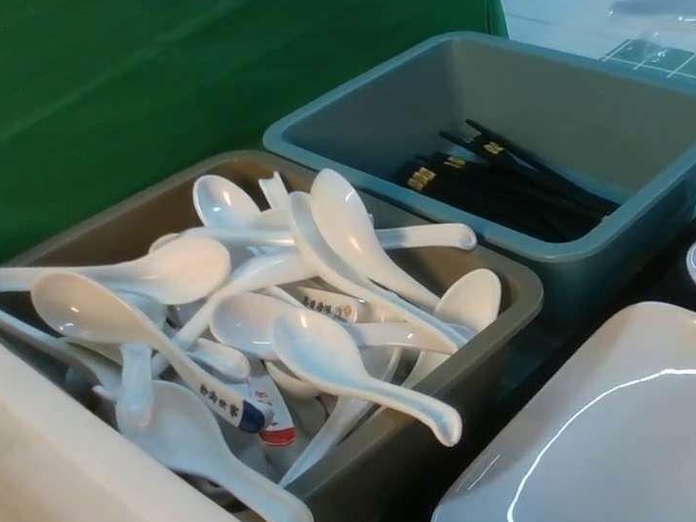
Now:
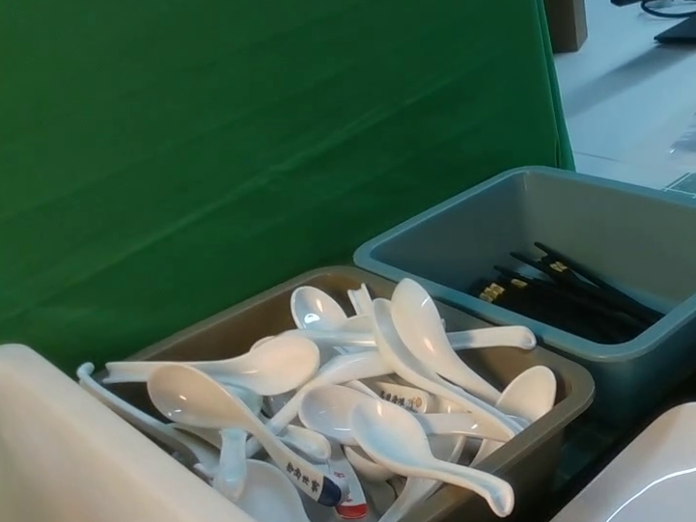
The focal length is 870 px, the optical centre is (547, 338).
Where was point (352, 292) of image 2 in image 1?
[264, 182]
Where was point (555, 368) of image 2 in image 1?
[499, 271]
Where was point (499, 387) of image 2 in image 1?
[437, 292]
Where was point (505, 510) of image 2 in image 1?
[452, 440]
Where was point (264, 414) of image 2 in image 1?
[170, 325]
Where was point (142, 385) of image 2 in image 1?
[25, 295]
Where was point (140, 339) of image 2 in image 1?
[20, 238]
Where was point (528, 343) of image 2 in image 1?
[468, 242]
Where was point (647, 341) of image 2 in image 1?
[599, 238]
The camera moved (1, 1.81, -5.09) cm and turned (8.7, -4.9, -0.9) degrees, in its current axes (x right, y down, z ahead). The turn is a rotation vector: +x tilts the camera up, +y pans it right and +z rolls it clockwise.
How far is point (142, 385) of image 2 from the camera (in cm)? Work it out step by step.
Same point in image 1: (25, 295)
Lens distortion: small
With the camera's turn undone = (25, 295) rotated by (-8.7, 4.9, 0.9) degrees = (120, 419)
Shift in y = 419 - 385 = 34 px
Pixels from centre = 419 - 338 = 81 px
Depth = (focal length * move down - pixels from centre * move ahead) / shift = (870 * 1.81 - 81 * (-5.09)) / 34 = (1574.7 - (-412.29)) / 34 = 1986.99 / 34 = 58.4 cm
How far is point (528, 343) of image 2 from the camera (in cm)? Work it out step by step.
Same point in image 1: (468, 242)
Lens distortion: small
With the camera's turn undone = (468, 242) rotated by (-8.7, 4.9, 0.9) degrees = (543, 374)
Shift in y = 374 - 343 = 31 px
Pixels from centre = 374 - 338 = 36 px
Depth = (focal length * move down - pixels from centre * move ahead) / shift = (870 * 1.81 - 36 * (-5.09)) / 31 = (1574.7 - (-183.24)) / 31 = 1757.94 / 31 = 56.7 cm
